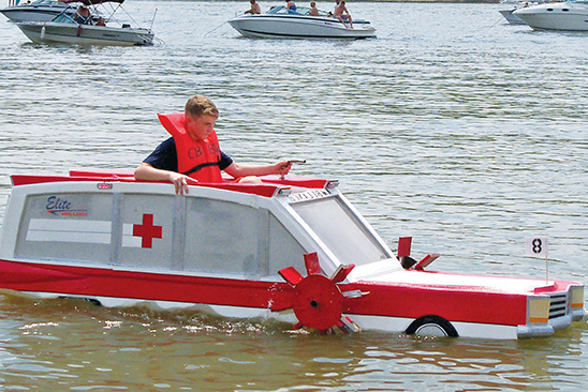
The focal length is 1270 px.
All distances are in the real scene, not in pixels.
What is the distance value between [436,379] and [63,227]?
3941 mm

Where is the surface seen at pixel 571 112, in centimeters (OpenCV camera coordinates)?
(648, -194, 2979)

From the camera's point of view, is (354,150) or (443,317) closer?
(443,317)

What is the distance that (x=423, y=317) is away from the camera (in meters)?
10.6

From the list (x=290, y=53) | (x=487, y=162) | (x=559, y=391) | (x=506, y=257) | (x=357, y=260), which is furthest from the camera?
(x=290, y=53)

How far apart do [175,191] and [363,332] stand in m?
2.04

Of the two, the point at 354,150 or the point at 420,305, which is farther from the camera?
the point at 354,150

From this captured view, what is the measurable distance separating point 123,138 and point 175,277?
1288cm

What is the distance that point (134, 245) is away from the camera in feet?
37.4

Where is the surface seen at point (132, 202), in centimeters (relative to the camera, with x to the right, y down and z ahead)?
(-144, 6, 1130)

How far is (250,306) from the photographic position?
11.0 m

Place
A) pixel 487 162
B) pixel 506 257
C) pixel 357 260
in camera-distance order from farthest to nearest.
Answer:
pixel 487 162, pixel 506 257, pixel 357 260

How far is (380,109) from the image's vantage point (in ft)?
98.7

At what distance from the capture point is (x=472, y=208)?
55.4 ft

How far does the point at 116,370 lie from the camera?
9.77m

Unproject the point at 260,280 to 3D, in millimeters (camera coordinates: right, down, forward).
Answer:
(-291, 726, 10913)

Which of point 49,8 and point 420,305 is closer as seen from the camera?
point 420,305

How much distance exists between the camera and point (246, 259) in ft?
36.0

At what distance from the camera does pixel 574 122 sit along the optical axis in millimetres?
27669

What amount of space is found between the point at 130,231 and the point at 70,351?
148 centimetres

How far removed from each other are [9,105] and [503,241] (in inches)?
722

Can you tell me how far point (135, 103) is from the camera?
31237mm

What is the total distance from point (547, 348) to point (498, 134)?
1500 cm
